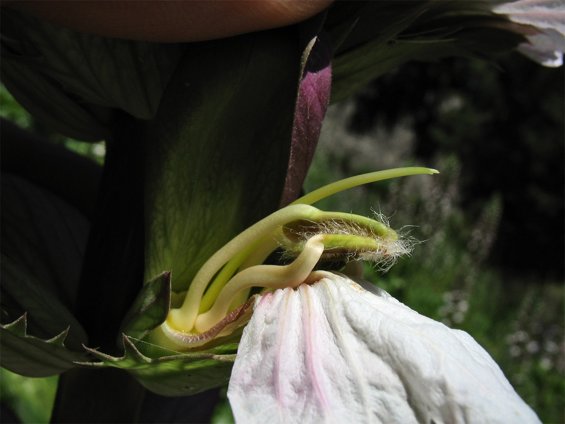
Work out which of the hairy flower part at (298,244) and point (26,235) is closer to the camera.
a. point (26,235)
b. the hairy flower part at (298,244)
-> b.
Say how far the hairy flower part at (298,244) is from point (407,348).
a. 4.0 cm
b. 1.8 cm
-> b.
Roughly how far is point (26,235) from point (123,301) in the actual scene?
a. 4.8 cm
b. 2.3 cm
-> b.
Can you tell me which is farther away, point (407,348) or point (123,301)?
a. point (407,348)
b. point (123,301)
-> b.
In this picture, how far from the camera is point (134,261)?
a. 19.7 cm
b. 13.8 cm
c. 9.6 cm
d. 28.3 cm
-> c.
